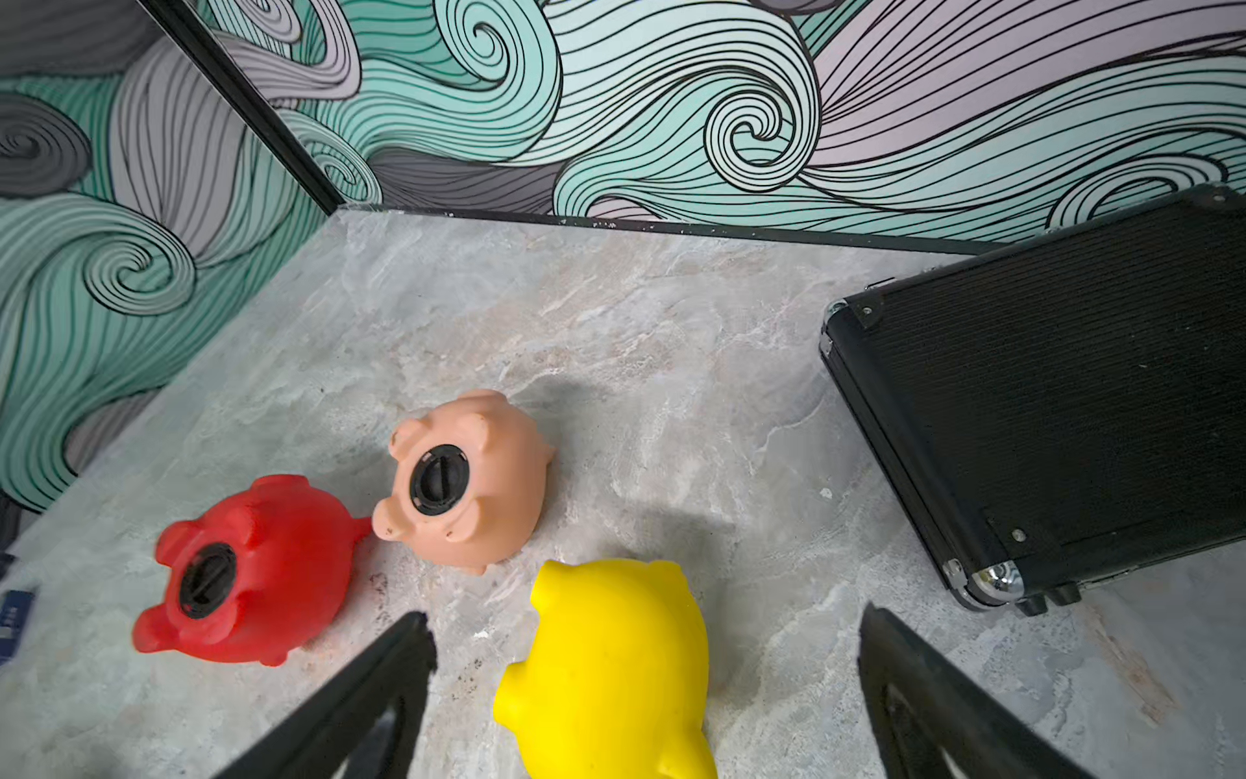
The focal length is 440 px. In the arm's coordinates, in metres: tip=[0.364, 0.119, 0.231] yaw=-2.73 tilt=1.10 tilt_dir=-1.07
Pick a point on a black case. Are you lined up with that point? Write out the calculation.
Black case: at (1040, 374)
Spot straight below the gripper: (691, 686)
Gap right in the picture ≈ 0.238 m
Gap up in the picture ≈ 0.160 m
Picture right, in the arm's axes = (cos(yaw), sin(yaw)) = (cos(-2.73), sin(-2.73)) = (-0.916, -0.400)
Picture up, in the arm's axes = (-sin(yaw), cos(yaw)) = (0.400, -0.916)
Move = gap right * picture right + gap up * picture up = 0.238 * (-0.916, -0.400) + 0.160 * (0.400, -0.916) = (-0.154, -0.242) m
Target = tip + move = (0.364, 0.119) + (-0.154, -0.242) = (0.210, -0.123) m
Distance to move = sqrt((-0.154)^2 + (-0.242)^2) = 0.287 m
Lined up (within 0.02 m)? 0.287 >= 0.02, so no
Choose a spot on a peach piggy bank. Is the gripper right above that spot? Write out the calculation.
Peach piggy bank: at (474, 456)
Spot straight below the gripper: (691, 686)
Gap right in the picture ≈ -0.134 m
Gap up in the picture ≈ 0.120 m
Picture right, in the arm's axes = (cos(yaw), sin(yaw)) = (cos(-2.73), sin(-2.73)) = (-0.916, -0.400)
Picture up, in the arm's axes = (-sin(yaw), cos(yaw)) = (0.400, -0.916)
Move = gap right * picture right + gap up * picture up = -0.134 * (-0.916, -0.400) + 0.120 * (0.400, -0.916) = (0.171, -0.056) m
Target = tip + move = (0.364, 0.119) + (0.171, -0.056) = (0.535, 0.063) m
Distance to move = sqrt(0.171^2 + (-0.056)^2) = 0.180 m
Lined up (within 0.02 m)? 0.180 >= 0.02, so no
